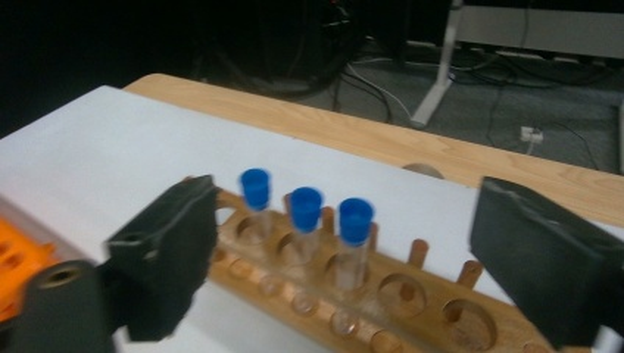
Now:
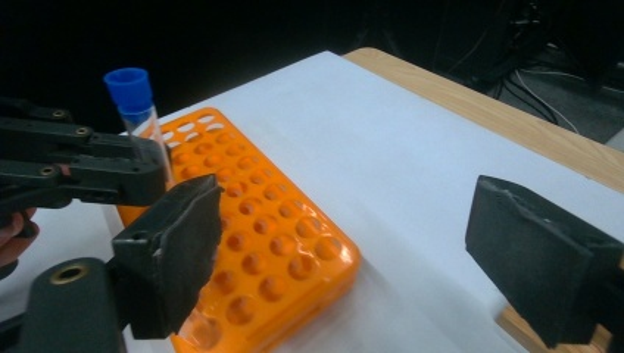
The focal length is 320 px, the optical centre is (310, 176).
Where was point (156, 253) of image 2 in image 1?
on the gripper
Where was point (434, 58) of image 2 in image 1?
[271, 67]
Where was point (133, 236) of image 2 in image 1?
on the gripper
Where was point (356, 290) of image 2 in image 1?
hidden
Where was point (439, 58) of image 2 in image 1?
[275, 67]
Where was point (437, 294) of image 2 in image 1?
hidden
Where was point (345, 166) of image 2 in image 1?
[94, 187]
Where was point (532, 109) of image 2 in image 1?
[365, 93]
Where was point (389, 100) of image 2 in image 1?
[151, 117]
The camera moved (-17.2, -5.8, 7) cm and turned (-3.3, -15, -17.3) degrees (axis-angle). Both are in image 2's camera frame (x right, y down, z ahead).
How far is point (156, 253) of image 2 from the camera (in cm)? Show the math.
Same point in image 1: it moves with the camera, so can't triangulate
Depth by eye: about 6.2 cm
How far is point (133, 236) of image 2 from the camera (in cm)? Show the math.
Same point in image 1: it moves with the camera, so can't triangulate
Depth by eye: about 6.3 cm
